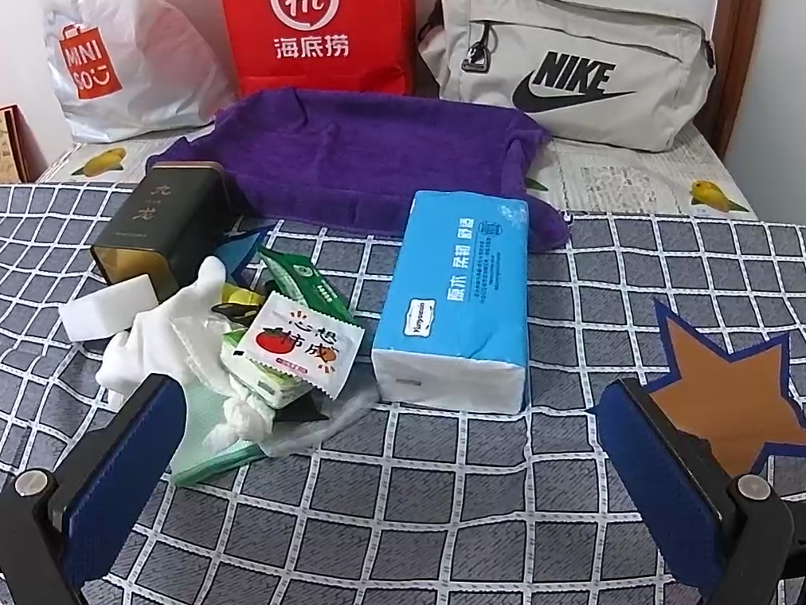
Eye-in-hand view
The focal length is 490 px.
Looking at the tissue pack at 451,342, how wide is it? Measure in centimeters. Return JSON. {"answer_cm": 8}
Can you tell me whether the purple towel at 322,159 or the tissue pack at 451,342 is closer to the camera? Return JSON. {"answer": "tissue pack"}
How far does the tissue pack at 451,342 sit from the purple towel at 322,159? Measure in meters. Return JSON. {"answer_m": 0.31}
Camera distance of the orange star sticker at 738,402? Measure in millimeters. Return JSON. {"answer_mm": 269}
